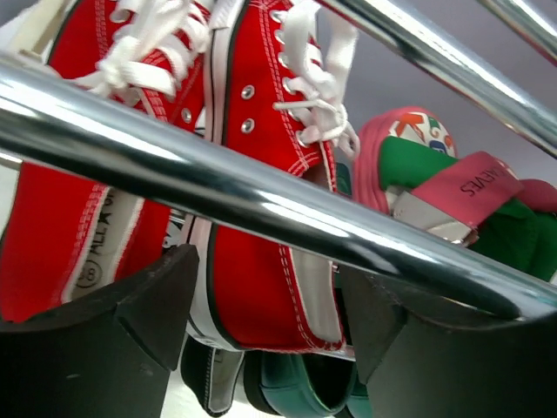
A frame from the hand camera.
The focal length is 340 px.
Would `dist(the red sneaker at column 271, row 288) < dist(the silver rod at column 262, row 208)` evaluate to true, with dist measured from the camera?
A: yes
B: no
B

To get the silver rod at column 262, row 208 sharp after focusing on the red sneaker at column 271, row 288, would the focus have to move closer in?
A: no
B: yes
B

